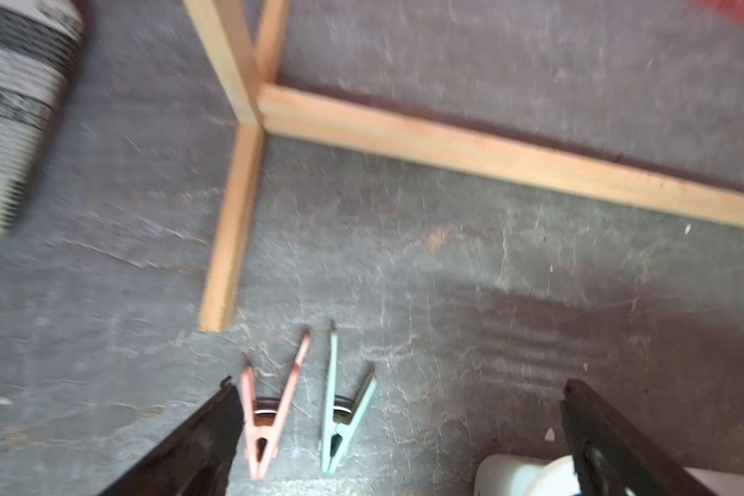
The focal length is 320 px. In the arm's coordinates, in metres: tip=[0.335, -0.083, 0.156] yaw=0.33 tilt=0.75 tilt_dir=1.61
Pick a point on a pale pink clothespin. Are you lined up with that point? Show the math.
Pale pink clothespin: at (260, 427)
Where the gripper would land if lowered vertically: (351, 341)
Gap right in the picture ≈ -0.054 m
Gap up in the picture ≈ -0.044 m
Picture right, in the arm's axes = (cos(yaw), sin(yaw)) = (cos(0.33), sin(0.33)) = (0.946, 0.324)
Picture up, in the arm's axes = (-sin(yaw), cos(yaw)) = (-0.324, 0.946)
Move = gap right × picture right + gap up × picture up = -0.054 × (0.946, 0.324) + (-0.044) × (-0.324, 0.946) = (-0.037, -0.059) m
New position = tip + move = (0.335, -0.083) + (-0.037, -0.059) = (0.298, -0.142) m
Distance to move = √((-0.037)² + (-0.059)²) = 0.070 m
Lined up (within 0.02 m)? 0.070 ≥ 0.02, so no
